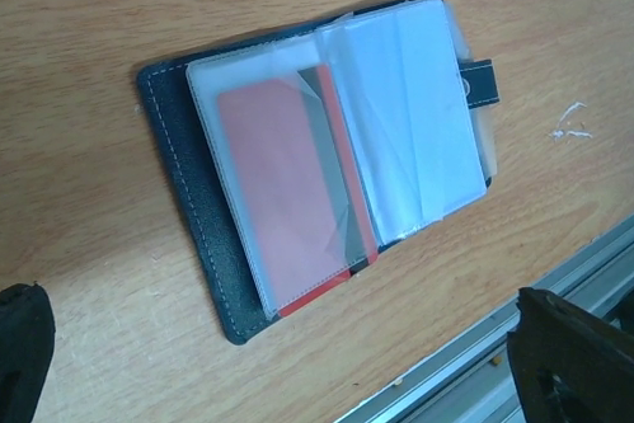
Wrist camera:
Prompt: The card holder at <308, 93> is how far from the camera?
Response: Looks like 0.193 metres.

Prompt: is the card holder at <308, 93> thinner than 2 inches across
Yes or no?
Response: no

